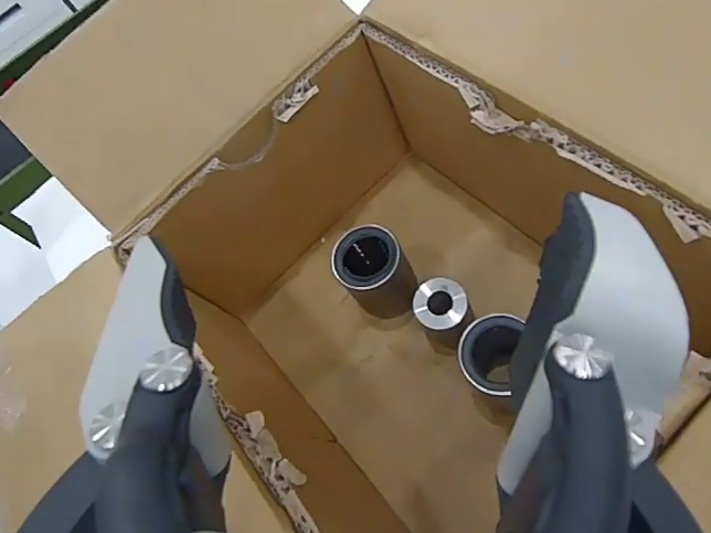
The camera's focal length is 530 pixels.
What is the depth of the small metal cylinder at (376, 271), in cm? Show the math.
Physical span ≈ 4.6 cm
Endpoints: (346, 288), (405, 257)
Span in pixels = sqrt((405 - 346)^2 + (288 - 257)^2) = 67 px
Distance = focal length * physical span / span in pixels = 530 * 4.6 / 67 = 36.4 cm
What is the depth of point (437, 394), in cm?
38.6
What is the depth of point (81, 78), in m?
0.347
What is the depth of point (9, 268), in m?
1.403
